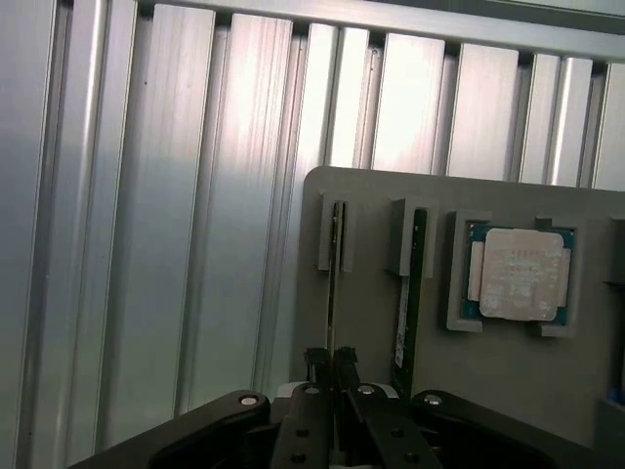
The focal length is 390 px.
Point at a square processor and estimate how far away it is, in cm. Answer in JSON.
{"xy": [520, 266], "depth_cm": 18.1}
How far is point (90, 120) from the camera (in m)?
0.20
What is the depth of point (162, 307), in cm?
20.0
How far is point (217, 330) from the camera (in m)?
0.20
